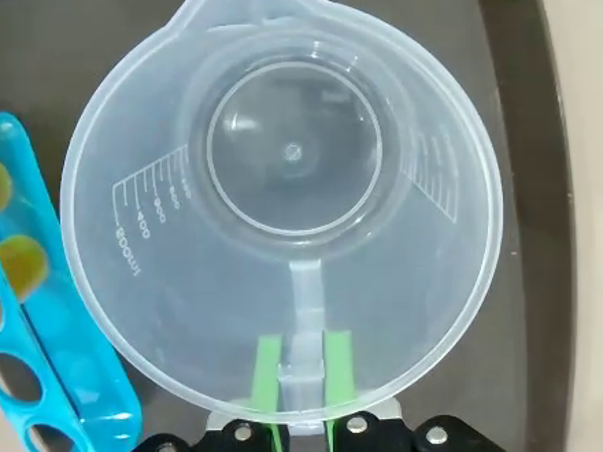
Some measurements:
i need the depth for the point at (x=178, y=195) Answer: about 0.163 m
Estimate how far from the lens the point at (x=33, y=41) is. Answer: about 0.192 m
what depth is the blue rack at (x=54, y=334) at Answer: about 0.198 m
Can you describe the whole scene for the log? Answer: A top-down view shows a translucent plastic measuring vessel with a spout and white graduation marks, with green-padded gripper fingers at its lower rim. To the left is a bright blue plastic piece with round holes and yellowish round shapes. The surface underneath is dark grey, with a pale strip along the right edge.
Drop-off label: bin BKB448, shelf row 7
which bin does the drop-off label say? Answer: The label says bin BKB448.
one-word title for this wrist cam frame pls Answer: Beaker
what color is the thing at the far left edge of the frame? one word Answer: Blue
